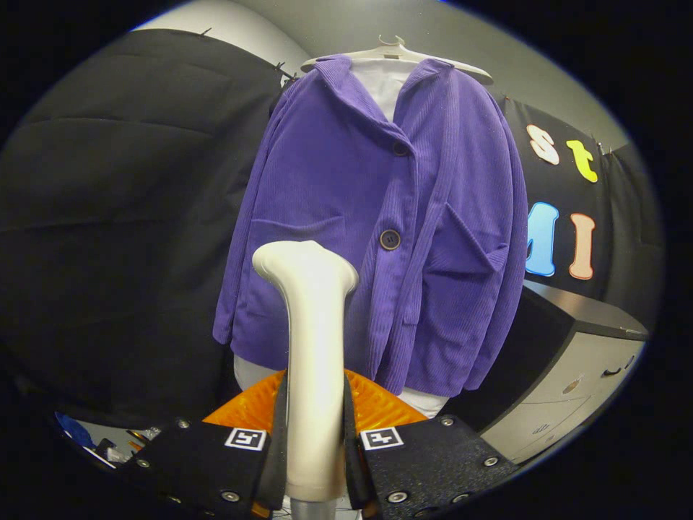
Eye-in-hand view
Is the distance from the camera to pixel 445,367 smaller than the distance from the camera to pixel 236,191?
yes
What distance separates the purple jacket located at 380,231 from the camera (centimetres)?
23.2
Where along the depth axis is pixel 202,334, counting from the camera (centimetres)?
78.2
Compute the depth of pixel 239,274 in camera coordinates. Report lengths in centimetres.
30.8
